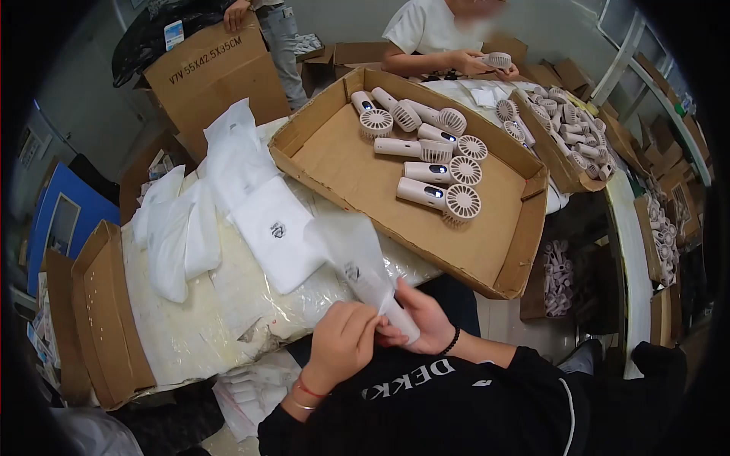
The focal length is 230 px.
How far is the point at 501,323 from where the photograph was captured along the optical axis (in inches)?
39.42

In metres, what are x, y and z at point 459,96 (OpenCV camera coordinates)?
(0.252, -0.377, 0.492)

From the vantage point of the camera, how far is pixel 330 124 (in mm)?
431

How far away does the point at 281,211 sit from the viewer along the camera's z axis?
37.6 centimetres

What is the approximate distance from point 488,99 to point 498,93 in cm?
4.0

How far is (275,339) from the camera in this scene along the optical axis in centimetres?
32.3

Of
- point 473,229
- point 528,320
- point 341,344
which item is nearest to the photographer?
point 341,344

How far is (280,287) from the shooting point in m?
0.344

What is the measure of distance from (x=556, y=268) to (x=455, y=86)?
3.068ft

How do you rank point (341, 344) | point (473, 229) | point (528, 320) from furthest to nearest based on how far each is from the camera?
point (528, 320) > point (473, 229) > point (341, 344)

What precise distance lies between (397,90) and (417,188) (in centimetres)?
25.1

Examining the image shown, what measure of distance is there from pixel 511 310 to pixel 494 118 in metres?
0.981

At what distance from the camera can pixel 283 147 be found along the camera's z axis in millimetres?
382

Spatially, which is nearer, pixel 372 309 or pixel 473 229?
pixel 372 309

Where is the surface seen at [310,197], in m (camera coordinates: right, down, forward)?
(-0.092, -0.073, 0.393)

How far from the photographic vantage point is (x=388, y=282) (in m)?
0.297

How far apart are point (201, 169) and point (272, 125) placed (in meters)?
0.198

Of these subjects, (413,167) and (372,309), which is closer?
(372,309)

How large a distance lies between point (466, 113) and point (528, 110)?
0.209 meters

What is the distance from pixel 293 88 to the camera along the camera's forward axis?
3.169 ft

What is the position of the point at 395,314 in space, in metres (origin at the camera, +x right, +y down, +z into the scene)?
(0.040, 0.097, 0.288)

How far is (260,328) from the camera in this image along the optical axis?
324mm
